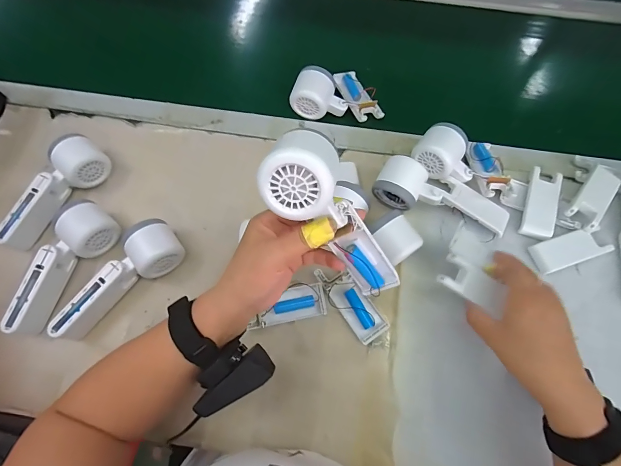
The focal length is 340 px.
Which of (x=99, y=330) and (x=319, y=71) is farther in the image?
(x=319, y=71)

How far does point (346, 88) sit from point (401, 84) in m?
0.167

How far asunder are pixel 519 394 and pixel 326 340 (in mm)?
214

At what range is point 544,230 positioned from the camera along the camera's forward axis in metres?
0.435

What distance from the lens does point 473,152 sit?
1.568 ft

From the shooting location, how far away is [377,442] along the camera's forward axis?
372mm

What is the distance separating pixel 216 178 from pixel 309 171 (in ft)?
0.926

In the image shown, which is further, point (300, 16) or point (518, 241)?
point (300, 16)

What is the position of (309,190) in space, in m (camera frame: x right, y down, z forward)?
(-0.001, -0.031, 0.247)

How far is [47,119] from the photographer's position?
510 mm

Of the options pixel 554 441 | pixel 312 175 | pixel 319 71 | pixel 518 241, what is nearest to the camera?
pixel 312 175

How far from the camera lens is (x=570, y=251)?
42.4cm

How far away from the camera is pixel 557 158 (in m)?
0.477

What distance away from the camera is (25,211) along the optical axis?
1.406 ft

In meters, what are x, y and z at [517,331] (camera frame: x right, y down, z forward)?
(0.200, 0.095, 0.328)

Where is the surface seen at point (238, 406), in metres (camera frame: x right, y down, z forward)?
(-0.083, 0.198, 0.389)

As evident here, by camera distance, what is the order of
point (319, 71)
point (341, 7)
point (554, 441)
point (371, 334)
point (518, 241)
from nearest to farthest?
point (554, 441), point (371, 334), point (518, 241), point (319, 71), point (341, 7)

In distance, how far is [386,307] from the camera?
423mm

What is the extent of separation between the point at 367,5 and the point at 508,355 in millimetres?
607

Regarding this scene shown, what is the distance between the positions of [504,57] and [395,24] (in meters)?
0.197

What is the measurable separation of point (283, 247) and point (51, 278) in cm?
32.0

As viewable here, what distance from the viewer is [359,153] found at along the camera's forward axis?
1.641ft

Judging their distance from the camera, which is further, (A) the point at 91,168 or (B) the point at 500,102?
(B) the point at 500,102
